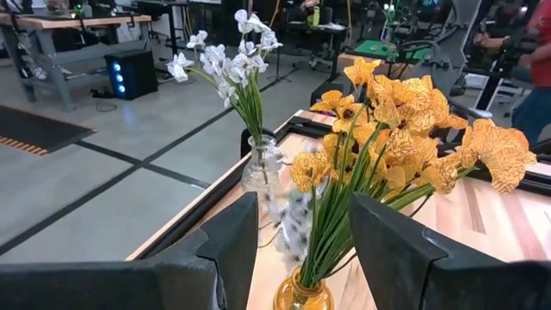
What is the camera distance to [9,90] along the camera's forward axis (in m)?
3.162

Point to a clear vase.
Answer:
(260, 168)

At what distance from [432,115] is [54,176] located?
2377 mm

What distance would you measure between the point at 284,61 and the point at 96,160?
3.736 metres

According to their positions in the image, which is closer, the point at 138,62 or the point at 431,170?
the point at 431,170

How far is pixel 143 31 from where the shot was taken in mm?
3426

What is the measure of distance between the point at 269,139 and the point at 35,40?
137.55 inches

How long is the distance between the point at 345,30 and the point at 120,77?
299.6 cm

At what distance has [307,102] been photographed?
11.475ft

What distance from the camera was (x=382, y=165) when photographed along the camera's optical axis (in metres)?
0.169

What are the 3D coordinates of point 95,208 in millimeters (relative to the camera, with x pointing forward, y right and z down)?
(1650, -1088, 304)

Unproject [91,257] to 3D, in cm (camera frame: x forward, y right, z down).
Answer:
(135.6, -91.7, 48.8)

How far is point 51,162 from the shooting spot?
2.036 m

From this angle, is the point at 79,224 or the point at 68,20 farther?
the point at 68,20

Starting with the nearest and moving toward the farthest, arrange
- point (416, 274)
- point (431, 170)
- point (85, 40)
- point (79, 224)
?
point (416, 274)
point (431, 170)
point (79, 224)
point (85, 40)

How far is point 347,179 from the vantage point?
20.8cm

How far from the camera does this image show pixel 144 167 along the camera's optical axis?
6.771ft

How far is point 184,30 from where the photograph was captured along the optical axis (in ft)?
15.098
